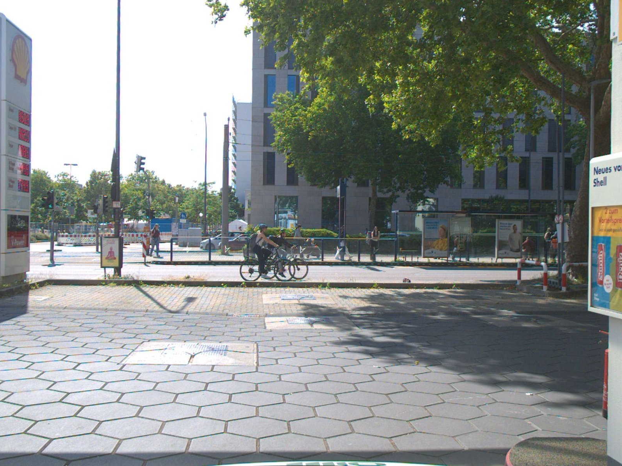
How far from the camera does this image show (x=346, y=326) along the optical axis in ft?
34.2

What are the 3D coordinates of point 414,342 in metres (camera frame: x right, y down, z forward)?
(1.48, 1.49, 9.03)

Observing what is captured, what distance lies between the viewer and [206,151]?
54482 millimetres

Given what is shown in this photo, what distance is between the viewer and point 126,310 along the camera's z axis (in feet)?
38.6

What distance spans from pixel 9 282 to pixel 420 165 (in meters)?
40.5

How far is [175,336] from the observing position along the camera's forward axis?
925 cm

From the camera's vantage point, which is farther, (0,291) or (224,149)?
(224,149)

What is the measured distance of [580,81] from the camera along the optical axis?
20.9 metres

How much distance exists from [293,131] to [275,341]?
4353 cm

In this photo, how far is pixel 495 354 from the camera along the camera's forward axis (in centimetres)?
807

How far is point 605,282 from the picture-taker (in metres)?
3.70

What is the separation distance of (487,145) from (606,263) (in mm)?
22437

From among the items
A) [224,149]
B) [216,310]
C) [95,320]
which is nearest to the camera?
[95,320]

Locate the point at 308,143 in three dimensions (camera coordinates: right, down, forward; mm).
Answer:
(-219, -7099, 51930)

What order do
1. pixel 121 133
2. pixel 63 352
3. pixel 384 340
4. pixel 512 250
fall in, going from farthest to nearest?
pixel 512 250
pixel 121 133
pixel 384 340
pixel 63 352

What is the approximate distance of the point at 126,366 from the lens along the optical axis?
7.03 meters

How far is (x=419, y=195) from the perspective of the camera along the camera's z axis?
56948 millimetres

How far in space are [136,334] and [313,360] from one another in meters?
3.03

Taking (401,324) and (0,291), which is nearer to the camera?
(401,324)

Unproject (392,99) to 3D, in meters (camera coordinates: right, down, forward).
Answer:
(3.59, -5.60, 27.56)

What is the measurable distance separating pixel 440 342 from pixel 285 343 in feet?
7.29

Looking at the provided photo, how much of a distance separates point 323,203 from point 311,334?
57.5m

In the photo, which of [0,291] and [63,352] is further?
[0,291]
